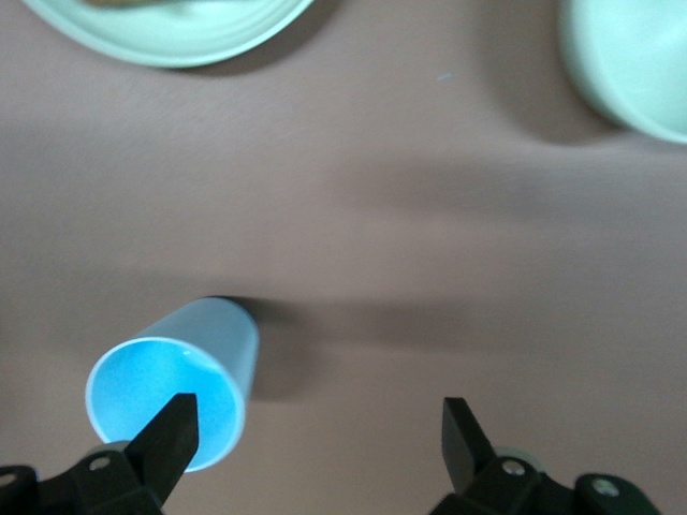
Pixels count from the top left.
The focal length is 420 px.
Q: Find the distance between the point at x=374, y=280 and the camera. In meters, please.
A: About 0.271m
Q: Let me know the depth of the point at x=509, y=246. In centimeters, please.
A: About 26.4cm
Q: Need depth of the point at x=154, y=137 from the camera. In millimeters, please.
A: About 248mm
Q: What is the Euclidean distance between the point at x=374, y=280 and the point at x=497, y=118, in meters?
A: About 0.123m
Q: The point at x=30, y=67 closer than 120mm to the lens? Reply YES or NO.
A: NO
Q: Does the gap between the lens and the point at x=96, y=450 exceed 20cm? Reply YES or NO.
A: NO
